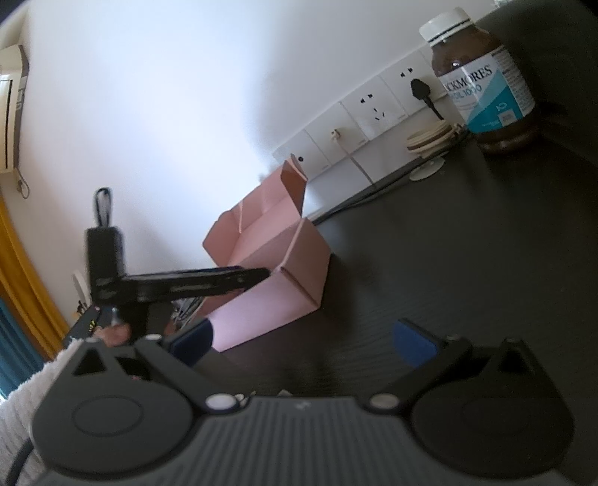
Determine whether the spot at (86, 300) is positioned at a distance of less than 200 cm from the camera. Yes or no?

Yes.

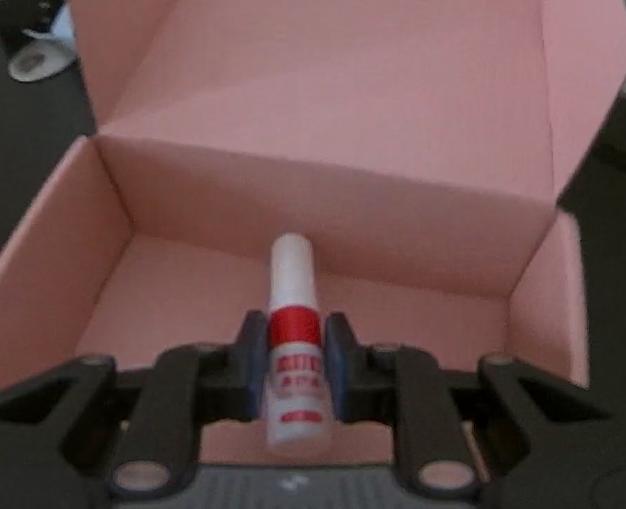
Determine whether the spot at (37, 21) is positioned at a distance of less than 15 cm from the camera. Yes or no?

No.

